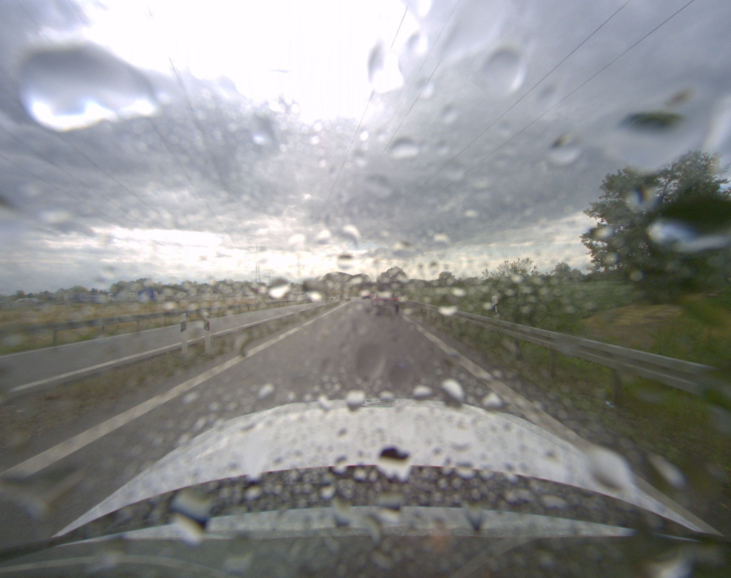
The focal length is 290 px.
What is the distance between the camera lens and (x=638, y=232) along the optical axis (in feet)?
134

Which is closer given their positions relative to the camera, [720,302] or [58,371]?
[58,371]

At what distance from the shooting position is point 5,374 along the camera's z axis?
6.11 m

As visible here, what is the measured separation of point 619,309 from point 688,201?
2059 centimetres

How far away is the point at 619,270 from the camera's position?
46.2 m

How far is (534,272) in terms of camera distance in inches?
479

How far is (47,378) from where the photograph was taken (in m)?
5.51

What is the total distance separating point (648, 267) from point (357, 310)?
166 feet

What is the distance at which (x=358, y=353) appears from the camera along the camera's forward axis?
6944 millimetres

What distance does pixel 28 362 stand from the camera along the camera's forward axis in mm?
7529

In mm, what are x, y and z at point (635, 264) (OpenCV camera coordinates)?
(40928, -3687, 43534)

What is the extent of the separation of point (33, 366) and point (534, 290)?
53.2 ft

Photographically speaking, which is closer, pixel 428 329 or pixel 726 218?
pixel 428 329

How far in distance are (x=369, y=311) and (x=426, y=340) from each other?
28.9ft

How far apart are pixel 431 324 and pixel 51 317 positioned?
47269 millimetres

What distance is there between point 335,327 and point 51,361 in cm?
827

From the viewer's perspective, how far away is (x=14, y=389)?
491 cm

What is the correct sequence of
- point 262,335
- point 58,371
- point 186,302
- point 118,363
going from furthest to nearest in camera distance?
1. point 262,335
2. point 186,302
3. point 118,363
4. point 58,371

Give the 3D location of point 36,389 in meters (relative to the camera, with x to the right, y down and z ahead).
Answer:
(-5.76, 1.74, 5.12)

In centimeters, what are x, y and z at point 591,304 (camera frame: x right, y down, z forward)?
(3118, 210, 3963)

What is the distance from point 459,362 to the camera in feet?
19.7

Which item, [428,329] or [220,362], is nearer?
[220,362]

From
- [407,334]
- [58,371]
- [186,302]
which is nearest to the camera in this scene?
[58,371]
